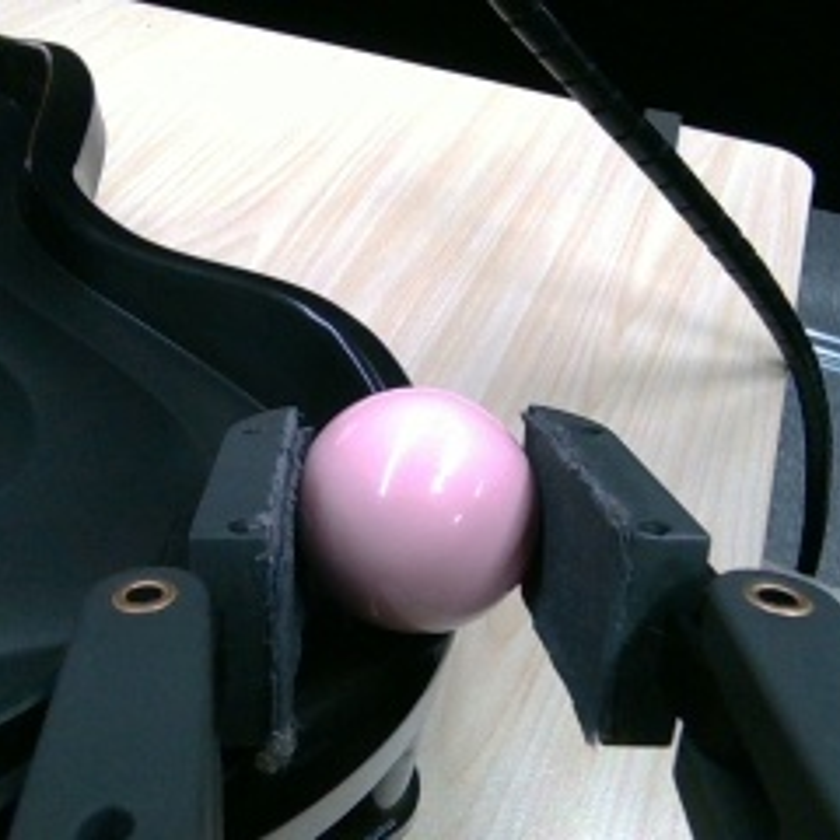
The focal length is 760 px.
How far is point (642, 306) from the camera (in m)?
0.334
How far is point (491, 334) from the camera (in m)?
0.319
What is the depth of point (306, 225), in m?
0.367
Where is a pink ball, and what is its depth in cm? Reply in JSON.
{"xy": [414, 484], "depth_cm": 8.9}
